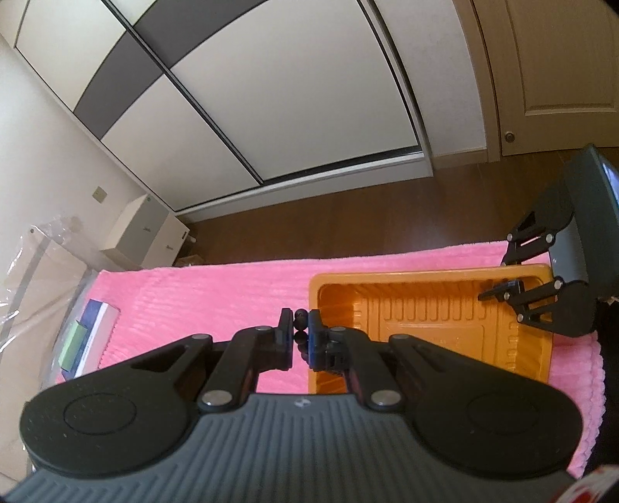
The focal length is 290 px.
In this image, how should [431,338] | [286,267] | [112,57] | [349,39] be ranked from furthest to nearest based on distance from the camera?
[112,57] > [349,39] > [286,267] > [431,338]

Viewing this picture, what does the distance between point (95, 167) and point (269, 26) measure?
146.6cm

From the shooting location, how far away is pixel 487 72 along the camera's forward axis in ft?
2.462

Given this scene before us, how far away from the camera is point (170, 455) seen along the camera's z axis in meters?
0.038

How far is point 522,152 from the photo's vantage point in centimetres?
96.0

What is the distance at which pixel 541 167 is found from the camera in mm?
899

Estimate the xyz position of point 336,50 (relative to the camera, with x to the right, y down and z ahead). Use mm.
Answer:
(124, -697, 863)

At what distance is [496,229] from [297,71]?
965 millimetres

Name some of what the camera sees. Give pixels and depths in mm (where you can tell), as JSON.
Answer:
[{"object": "black bead necklace", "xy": [300, 314]}, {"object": "orange tray", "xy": [518, 356], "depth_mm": 234}]

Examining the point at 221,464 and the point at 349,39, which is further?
the point at 349,39

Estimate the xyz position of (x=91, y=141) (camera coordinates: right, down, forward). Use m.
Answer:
(-1.415, -0.686, 1.462)

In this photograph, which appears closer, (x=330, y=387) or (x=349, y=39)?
(x=330, y=387)

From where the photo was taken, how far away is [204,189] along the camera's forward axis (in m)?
1.711

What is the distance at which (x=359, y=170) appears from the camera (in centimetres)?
127.4

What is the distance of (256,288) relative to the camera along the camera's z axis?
0.553 meters

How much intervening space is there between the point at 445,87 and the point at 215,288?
1027mm

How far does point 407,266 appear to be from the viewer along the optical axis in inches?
16.37

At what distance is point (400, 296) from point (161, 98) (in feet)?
4.587
